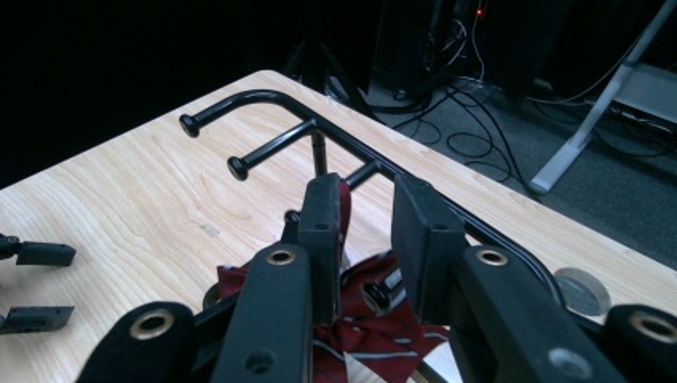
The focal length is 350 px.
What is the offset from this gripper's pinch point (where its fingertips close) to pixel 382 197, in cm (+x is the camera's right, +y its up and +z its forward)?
(4.3, 0.0, 29.0)

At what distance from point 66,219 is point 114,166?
86 millimetres

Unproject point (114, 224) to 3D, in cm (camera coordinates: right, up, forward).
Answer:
(-24.2, -3.6, 37.3)

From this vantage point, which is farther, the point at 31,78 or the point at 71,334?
the point at 31,78

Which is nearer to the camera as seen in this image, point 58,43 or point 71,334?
point 71,334

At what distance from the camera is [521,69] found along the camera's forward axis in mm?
1371

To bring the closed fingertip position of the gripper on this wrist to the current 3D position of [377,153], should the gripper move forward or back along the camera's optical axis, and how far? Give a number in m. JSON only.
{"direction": "forward", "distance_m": 0.049}

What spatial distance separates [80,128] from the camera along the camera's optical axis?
89.1 cm

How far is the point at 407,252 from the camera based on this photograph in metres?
0.088

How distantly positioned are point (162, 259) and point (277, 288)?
33.0 cm

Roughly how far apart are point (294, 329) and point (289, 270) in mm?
15

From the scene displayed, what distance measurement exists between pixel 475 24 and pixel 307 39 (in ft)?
2.691

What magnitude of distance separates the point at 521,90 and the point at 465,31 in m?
0.454

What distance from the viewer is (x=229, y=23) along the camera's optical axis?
1.126 meters

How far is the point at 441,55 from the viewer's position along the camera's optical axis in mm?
1657

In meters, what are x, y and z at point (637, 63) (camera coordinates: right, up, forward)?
(1.005, 0.430, 1.155)

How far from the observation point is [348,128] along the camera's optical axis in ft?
1.609

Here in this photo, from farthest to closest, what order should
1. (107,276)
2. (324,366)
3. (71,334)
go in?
(107,276) > (71,334) > (324,366)

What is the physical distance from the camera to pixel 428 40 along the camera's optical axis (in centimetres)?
148.2

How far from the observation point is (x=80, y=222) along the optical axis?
0.374 m

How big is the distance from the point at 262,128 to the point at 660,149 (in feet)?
5.740

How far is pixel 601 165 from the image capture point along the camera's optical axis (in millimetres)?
1379

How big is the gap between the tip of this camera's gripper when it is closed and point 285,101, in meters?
0.108

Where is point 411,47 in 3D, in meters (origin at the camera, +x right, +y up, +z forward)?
(0.300, 0.591, 1.418)

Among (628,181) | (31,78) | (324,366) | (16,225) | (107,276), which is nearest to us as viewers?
(324,366)

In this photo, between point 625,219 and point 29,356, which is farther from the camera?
point 625,219

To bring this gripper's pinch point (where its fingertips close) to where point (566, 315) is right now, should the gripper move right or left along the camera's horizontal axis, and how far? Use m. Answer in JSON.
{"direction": "right", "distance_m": 0.027}
